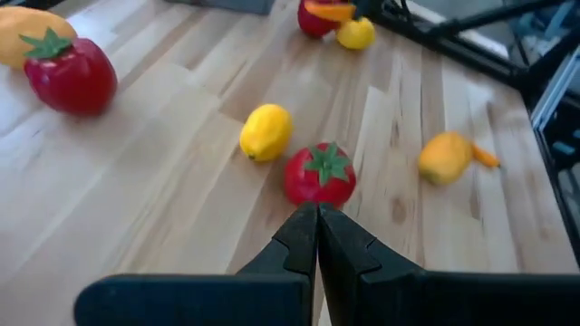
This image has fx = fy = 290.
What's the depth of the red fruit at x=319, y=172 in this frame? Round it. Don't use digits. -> twenty-five centimetres
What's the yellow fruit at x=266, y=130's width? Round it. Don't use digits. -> five centimetres
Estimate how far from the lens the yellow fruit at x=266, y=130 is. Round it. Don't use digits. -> twenty-eight centimetres
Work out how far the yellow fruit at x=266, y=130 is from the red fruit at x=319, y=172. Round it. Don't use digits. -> seven centimetres
